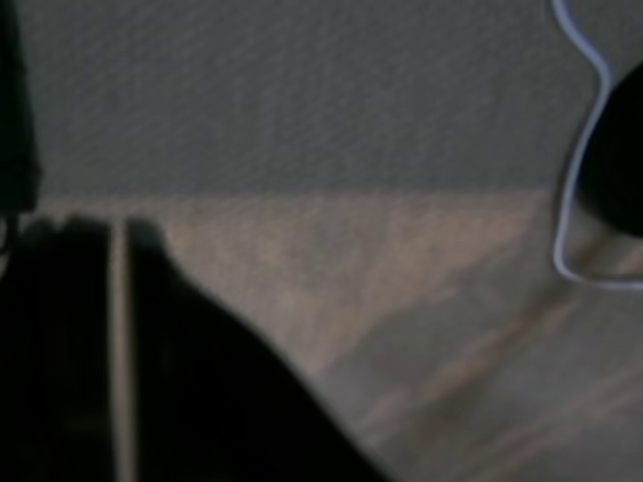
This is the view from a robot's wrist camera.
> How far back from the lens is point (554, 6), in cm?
I'd say 67.5 centimetres.
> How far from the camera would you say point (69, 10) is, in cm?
Its depth is about 56.7 centimetres.
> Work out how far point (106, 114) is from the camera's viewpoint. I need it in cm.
About 62.6 centimetres from the camera.
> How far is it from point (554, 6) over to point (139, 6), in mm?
Approximately 322 millimetres.
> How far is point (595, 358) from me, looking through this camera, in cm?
96.9 centimetres, roughly.
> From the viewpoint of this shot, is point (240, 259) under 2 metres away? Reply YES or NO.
YES.
